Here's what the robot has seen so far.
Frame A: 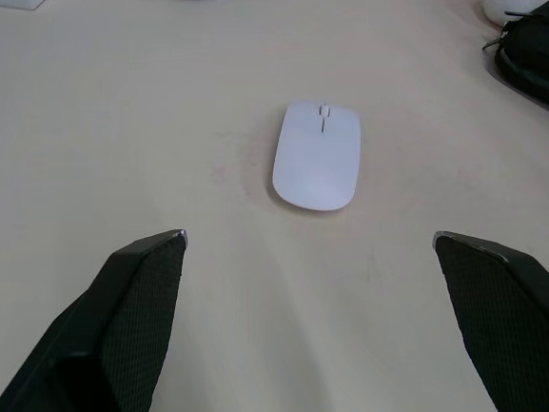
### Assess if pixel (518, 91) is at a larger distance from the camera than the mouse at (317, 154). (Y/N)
Y

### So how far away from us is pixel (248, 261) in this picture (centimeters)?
20.9 cm

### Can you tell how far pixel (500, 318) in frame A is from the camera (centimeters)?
7.3 cm

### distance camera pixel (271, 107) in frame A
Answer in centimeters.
30.5 cm

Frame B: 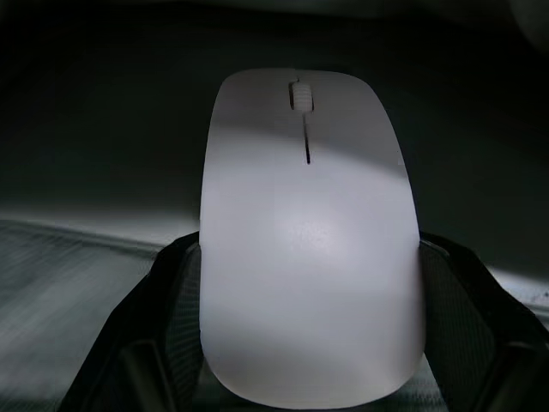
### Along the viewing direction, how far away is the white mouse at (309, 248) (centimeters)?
8.2 cm

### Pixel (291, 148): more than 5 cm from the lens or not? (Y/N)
Y

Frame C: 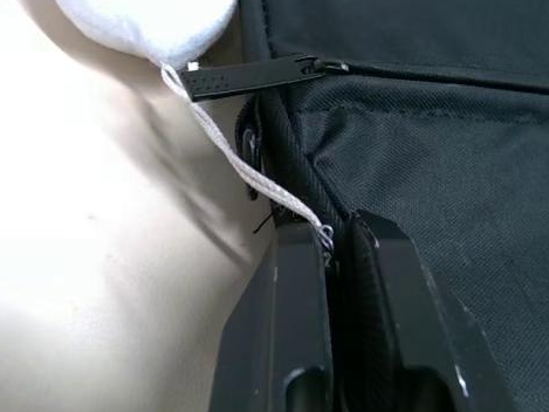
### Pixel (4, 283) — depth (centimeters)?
9.6 cm

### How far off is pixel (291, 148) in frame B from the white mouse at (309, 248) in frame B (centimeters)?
3.0 cm

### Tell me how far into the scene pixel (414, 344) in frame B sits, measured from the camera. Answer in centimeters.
8.1 cm

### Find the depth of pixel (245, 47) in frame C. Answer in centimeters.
12.7 cm

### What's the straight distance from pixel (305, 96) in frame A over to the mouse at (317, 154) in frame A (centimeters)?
8.6 cm

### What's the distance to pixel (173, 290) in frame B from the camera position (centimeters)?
6.7 cm

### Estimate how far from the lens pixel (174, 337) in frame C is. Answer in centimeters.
10.0 cm

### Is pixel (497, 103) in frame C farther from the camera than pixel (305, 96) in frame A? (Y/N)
N

